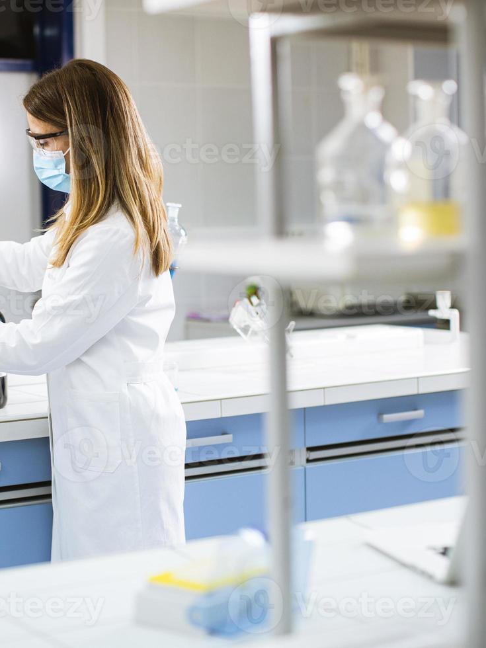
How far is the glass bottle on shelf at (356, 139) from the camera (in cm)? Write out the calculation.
Opposite edges: (369, 74), (350, 225)
True size ≈ 15.7 cm
Apparent size = √((369 - 350)² + (225 - 74)²) = 152 px
Focal length ≈ 980 px
Distance = focal length × true size / apparent size = 980 × 15.7 / 152 = 101.2 cm
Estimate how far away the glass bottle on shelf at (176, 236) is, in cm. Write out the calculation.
Opposite edges: (169, 202), (173, 278)
True size ≈ 21.6 cm
Apparent size = √((173 - 169)² + (278 - 202)²) = 76 px
Distance = focal length × true size / apparent size = 980 × 21.6 / 76 = 278.5 cm
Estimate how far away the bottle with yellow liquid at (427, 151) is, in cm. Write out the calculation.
Opposite edges: (425, 80), (425, 239)
True size ≈ 16.1 cm
Apparent size = 239 - 80 = 159 px
Distance = focal length × true size / apparent size = 980 × 16.1 / 159 = 99.2 cm
